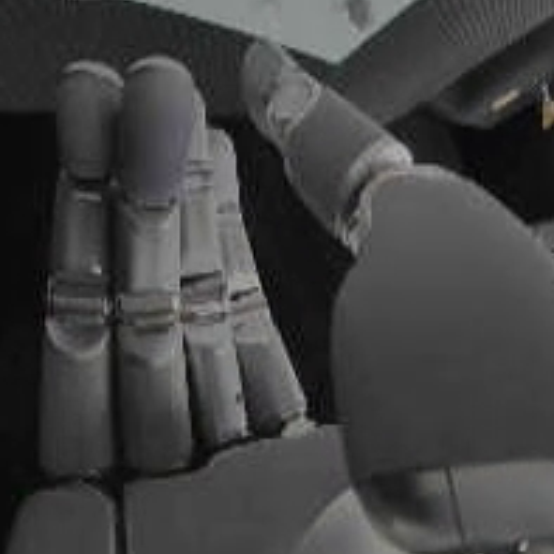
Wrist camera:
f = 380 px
Query: Is the camera closer to pixel (x=473, y=35) than to pixel (x=35, y=63)?
Result: no
Query: Is pixel (x=88, y=12) farther from the camera than pixel (x=7, y=7), or is it the other way around?
Result: pixel (x=88, y=12)
Query: how far away is pixel (x=88, y=12) from pixel (x=7, y=7)
Result: approx. 0.050 m
Query: Pixel (x=473, y=35) from pixel (x=35, y=63), distance?
Result: approx. 0.560 m
